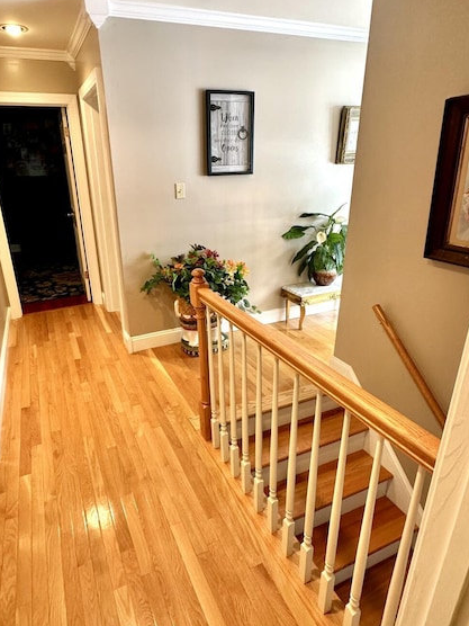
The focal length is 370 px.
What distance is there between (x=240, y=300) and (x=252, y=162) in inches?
44.8

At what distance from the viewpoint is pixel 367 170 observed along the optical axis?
2.19m

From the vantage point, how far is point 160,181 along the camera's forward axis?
8.93ft

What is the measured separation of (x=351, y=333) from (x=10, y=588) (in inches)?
85.7

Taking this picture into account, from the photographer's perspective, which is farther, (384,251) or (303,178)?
(303,178)

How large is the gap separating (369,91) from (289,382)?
5.81 feet

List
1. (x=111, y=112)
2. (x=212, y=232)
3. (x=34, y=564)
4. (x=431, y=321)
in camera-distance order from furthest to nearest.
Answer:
(x=212, y=232) → (x=111, y=112) → (x=431, y=321) → (x=34, y=564)

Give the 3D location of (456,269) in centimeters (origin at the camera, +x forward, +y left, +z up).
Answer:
(182, -102, 21)

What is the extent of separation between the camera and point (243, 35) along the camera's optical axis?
2.70 meters

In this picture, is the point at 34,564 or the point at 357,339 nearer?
the point at 34,564

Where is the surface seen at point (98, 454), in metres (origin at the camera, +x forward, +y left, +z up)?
(1.97, 0.75, -0.77)

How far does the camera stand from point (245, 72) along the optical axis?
2803 mm

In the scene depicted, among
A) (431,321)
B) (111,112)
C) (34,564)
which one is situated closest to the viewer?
(34,564)

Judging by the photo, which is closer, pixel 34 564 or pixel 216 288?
pixel 34 564

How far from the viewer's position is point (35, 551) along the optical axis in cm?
148

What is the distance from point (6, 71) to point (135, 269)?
2.10m

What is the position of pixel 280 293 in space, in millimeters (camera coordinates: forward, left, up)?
(3624, -421, 201)

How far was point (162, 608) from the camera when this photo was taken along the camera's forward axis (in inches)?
52.2

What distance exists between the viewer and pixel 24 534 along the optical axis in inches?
60.8

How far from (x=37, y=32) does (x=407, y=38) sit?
2524 millimetres

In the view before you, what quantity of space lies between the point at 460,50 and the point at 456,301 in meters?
1.09

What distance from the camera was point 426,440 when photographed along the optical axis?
82cm

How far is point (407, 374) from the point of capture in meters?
2.13
